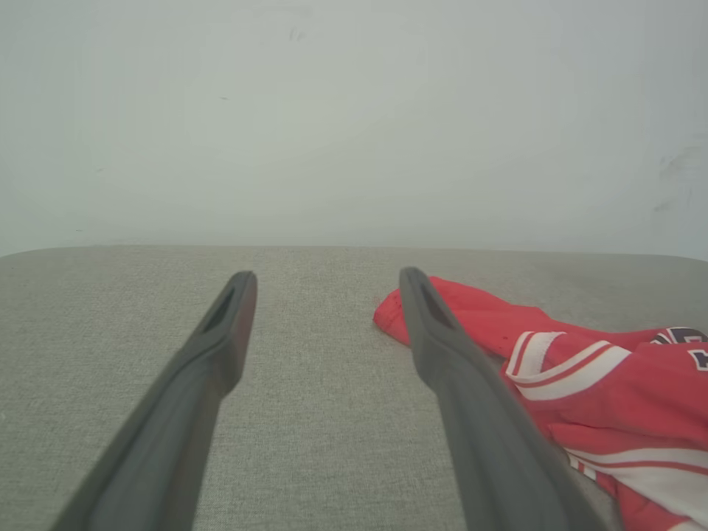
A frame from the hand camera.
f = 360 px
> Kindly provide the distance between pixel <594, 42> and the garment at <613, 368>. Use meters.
Around 0.569 meters
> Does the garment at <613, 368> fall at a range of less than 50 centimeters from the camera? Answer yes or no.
Yes
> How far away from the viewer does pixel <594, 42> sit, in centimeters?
Around 54.4 centimeters
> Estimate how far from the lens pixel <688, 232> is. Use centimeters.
Around 75.8 centimeters
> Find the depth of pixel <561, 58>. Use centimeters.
Around 55.1 centimeters
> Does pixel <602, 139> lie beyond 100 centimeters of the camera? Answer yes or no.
No
